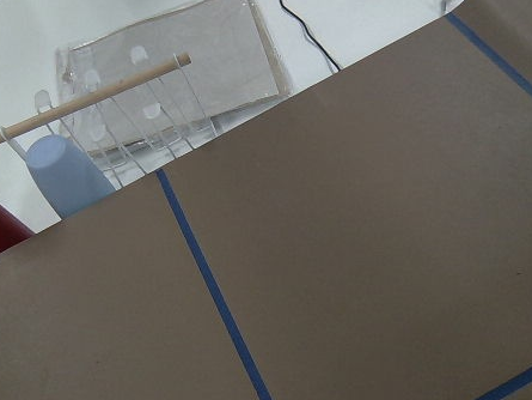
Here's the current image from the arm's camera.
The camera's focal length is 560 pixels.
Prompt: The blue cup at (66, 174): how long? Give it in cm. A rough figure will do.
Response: 9 cm

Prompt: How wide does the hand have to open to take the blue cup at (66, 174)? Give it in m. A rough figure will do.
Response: 0.07 m

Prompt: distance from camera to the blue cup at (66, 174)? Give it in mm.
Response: 646 mm

